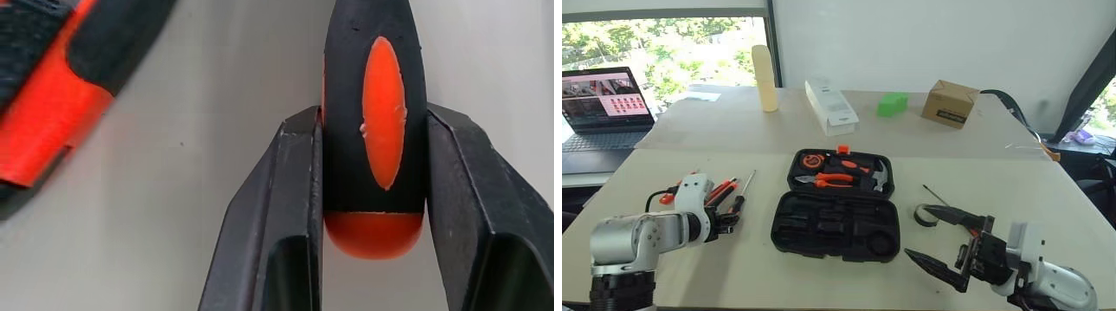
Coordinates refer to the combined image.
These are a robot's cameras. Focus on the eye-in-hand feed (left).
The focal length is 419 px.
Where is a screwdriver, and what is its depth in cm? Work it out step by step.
Location: (375, 85)
Edge pixels: (324, 52), (420, 51)
Apparent size = √((420 − 324)² + (52 − 51)²) = 96 px
Real size ≈ 2.0 cm
Depth = focal length × real size ÷ apparent size = 419 × 2.0 ÷ 96 = 8.7 cm
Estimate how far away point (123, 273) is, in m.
0.089
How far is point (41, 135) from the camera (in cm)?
7.9
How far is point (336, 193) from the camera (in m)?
0.081
